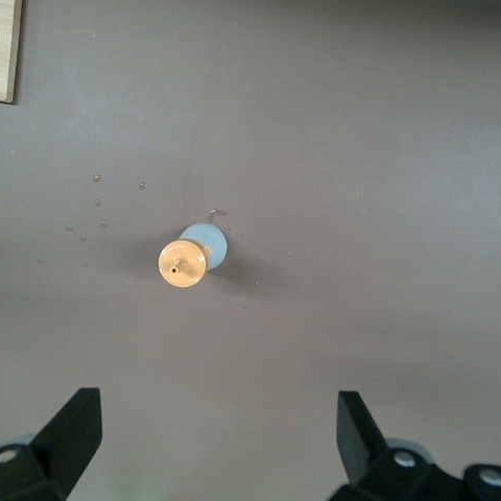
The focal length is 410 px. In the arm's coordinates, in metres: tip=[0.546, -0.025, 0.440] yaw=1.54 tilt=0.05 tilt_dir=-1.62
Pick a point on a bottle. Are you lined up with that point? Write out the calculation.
Bottle: at (194, 256)
Going straight down, the gripper lands at: (253, 257)
Gap right in the image ≈ -0.060 m
Gap up in the image ≈ 0.022 m
Image right, in the arm's axes = (cos(yaw), sin(yaw)) = (cos(1.54), sin(1.54)) = (0.031, 1.000)
Image up, in the arm's axes = (-sin(yaw), cos(yaw)) = (-1.000, 0.031)
Move = gap right · image right + gap up · image up = -0.060 · (0.031, 1.000) + 0.022 · (-1.000, 0.031) = (-0.024, -0.059) m
Goal = tip + move = (0.546, -0.025) + (-0.024, -0.059) = (0.522, -0.084) m
Length of the move = √((-0.024)² + (-0.059)²) = 0.064 m
Lined up (within 0.02 m)? 0.064 ≥ 0.02, so no
